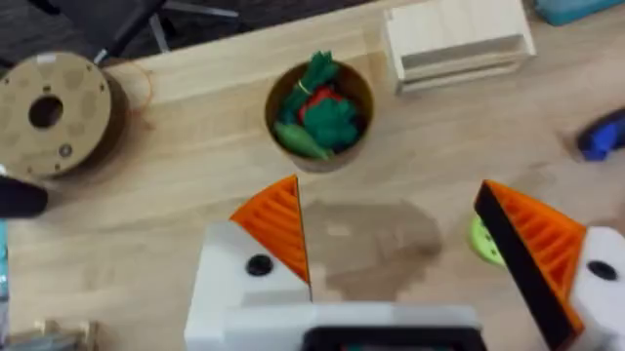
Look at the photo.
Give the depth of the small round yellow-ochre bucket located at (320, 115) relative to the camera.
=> Its depth is about 44.8 cm.
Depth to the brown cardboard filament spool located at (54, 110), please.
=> I'd estimate 54.9 cm.
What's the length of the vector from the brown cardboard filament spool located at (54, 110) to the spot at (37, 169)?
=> approx 10.0 cm
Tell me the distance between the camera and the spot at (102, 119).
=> I'd say 51.8 cm.
